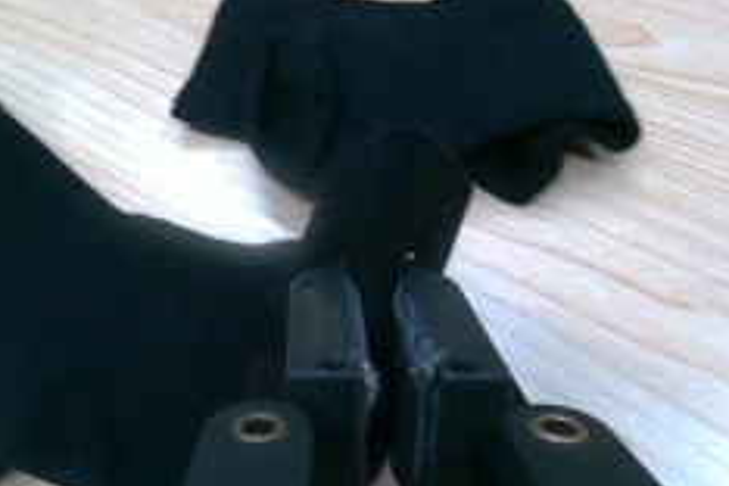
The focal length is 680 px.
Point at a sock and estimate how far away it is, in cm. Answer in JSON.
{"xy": [475, 66], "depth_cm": 21.5}
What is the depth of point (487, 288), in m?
0.191
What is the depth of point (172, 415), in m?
0.181
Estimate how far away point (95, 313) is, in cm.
19.9
